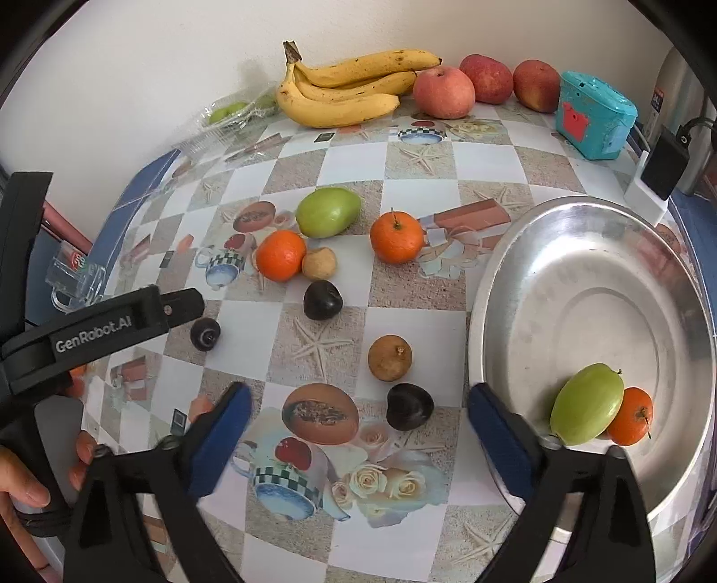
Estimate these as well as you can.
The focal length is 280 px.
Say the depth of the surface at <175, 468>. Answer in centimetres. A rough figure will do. I'd say 5 cm.
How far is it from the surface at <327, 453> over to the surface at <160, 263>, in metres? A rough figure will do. Close to 0.30 m.
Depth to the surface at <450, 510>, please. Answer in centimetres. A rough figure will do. It's 12 cm away.
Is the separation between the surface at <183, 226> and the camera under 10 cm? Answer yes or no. No.
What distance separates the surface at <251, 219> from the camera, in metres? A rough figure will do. Around 0.26 m.
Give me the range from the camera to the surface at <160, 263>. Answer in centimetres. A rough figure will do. Maybe 28 cm.
